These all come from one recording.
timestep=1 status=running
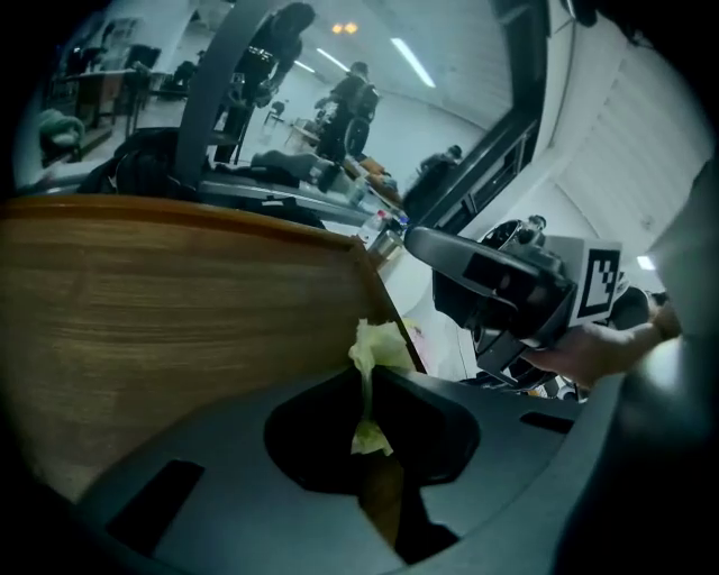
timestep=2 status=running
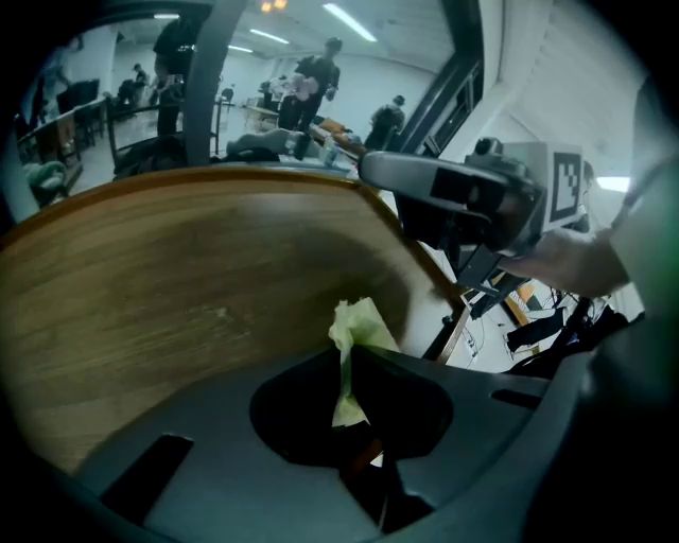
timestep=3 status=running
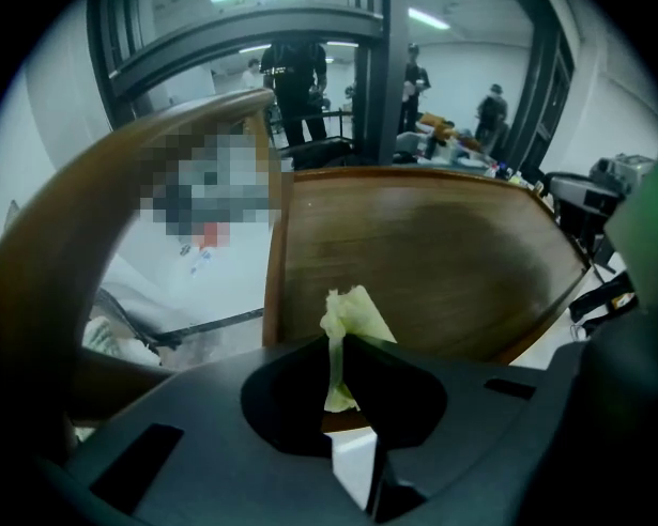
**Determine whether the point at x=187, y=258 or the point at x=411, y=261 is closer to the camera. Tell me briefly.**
The point at x=411, y=261, it seems.

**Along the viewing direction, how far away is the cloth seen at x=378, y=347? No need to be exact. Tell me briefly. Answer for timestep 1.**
Around 11 cm.

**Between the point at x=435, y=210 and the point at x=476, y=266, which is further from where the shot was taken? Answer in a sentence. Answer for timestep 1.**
It would be the point at x=435, y=210.

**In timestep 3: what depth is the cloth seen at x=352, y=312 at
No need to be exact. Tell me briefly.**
Roughly 11 cm from the viewpoint.

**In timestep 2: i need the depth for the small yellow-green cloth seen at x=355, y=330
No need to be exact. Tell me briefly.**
About 11 cm.

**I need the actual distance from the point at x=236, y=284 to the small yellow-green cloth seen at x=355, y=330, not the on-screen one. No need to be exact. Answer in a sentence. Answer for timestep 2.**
I'd say 9 cm.

